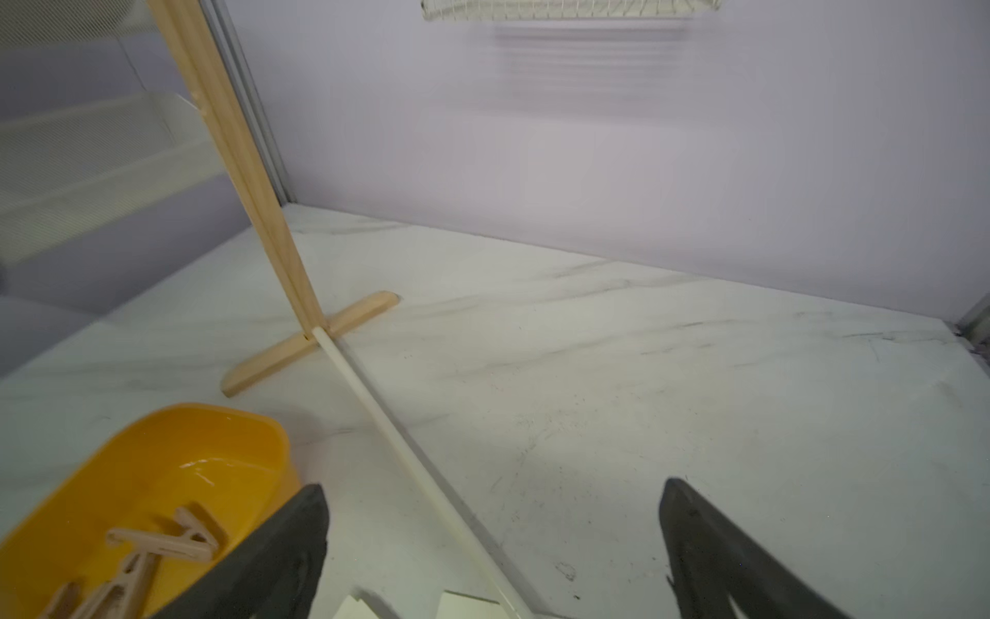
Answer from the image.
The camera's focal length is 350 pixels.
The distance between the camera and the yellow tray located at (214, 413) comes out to 0.308 metres.
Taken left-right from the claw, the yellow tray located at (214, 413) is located 0.246 metres to the left.
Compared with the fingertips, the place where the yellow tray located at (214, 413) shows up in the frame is higher.
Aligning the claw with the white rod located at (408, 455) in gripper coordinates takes 0.079 metres to the left and 0.182 metres down.
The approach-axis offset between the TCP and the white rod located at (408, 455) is 0.172 metres.
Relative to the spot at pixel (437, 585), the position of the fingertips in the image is higher.
